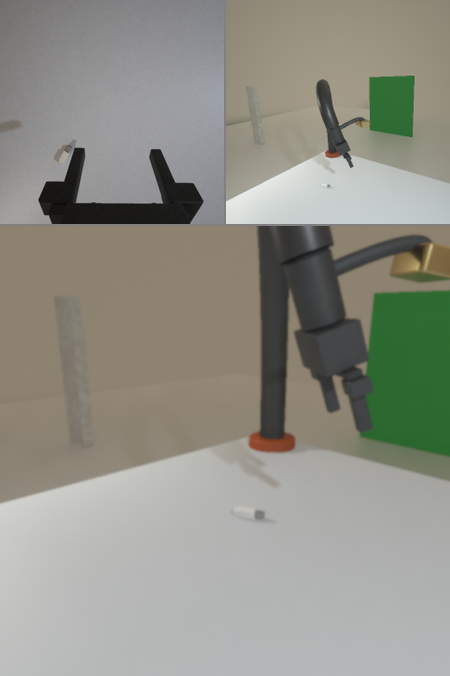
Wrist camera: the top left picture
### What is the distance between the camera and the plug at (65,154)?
0.28 m

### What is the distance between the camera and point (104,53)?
0.26 m

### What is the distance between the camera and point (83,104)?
0.27 m

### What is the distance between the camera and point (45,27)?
0.25 m

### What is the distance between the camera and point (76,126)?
0.28 m

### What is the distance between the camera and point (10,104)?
0.27 m

